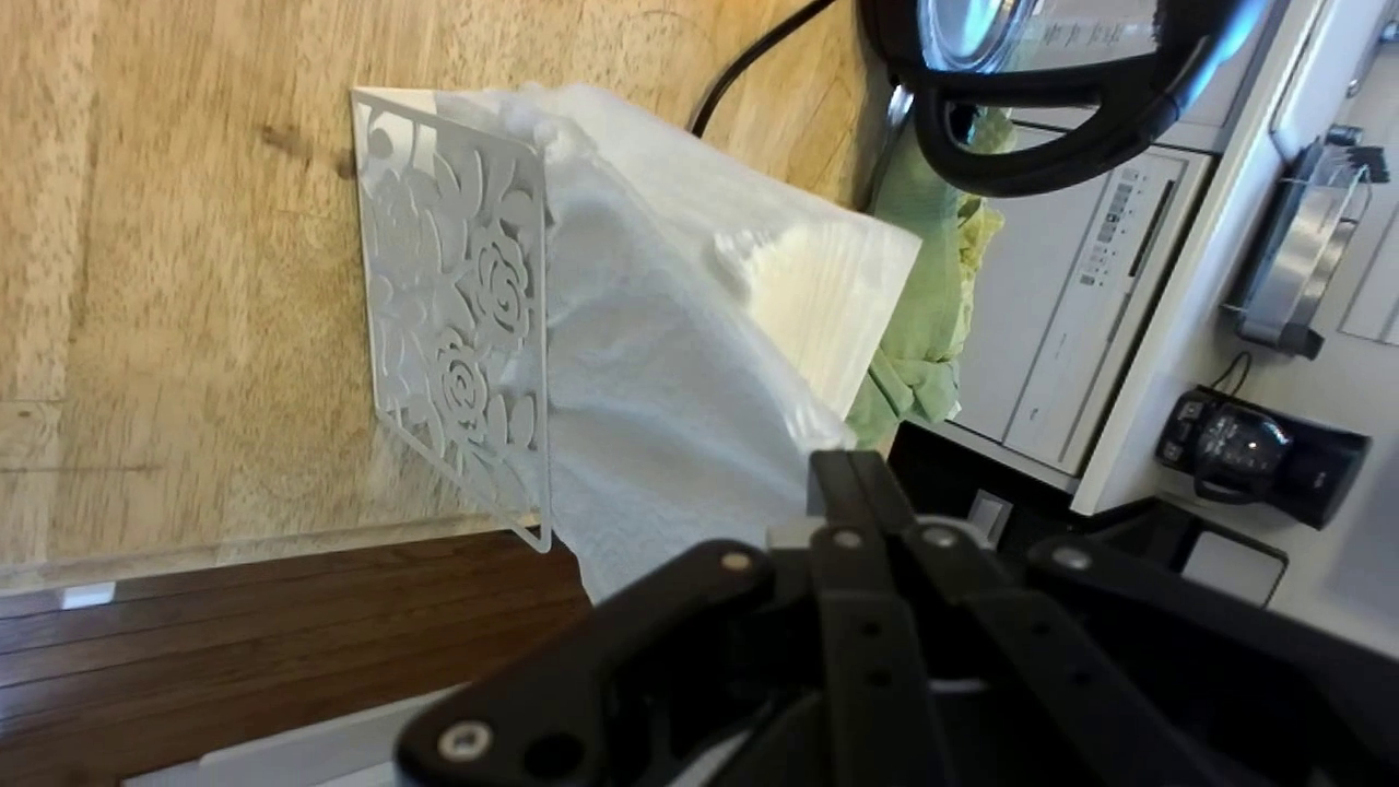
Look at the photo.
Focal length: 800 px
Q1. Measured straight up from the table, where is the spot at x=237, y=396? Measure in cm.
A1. Roughly 0 centimeters

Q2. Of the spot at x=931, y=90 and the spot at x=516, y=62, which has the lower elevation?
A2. The spot at x=516, y=62

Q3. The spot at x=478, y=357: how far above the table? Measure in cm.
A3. Roughly 11 centimeters

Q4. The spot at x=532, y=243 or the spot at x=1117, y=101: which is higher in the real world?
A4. The spot at x=1117, y=101

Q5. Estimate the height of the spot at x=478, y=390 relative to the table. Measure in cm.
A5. Roughly 11 centimeters

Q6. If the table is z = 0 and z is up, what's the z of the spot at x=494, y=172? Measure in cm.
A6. Roughly 12 centimeters

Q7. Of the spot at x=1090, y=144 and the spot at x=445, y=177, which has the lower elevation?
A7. The spot at x=445, y=177

